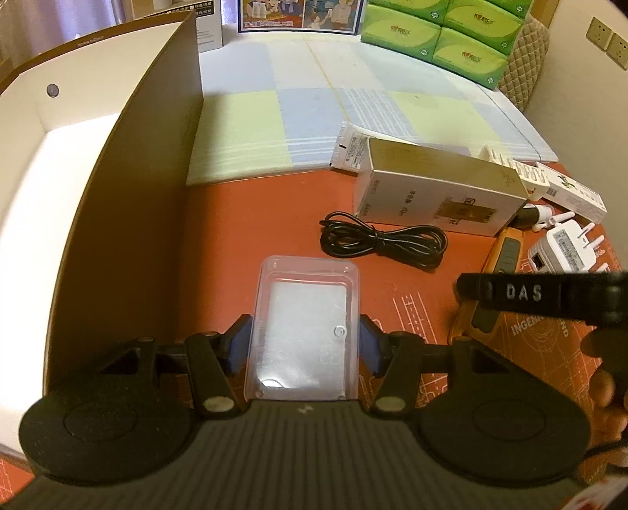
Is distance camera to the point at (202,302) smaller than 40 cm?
Yes.
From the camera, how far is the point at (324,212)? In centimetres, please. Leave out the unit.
23.3
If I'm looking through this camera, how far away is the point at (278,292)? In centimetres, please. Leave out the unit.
14.7
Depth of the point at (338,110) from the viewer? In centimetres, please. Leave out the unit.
30.4
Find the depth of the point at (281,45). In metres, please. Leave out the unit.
0.392
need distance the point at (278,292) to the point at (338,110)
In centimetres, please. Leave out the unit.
24.3
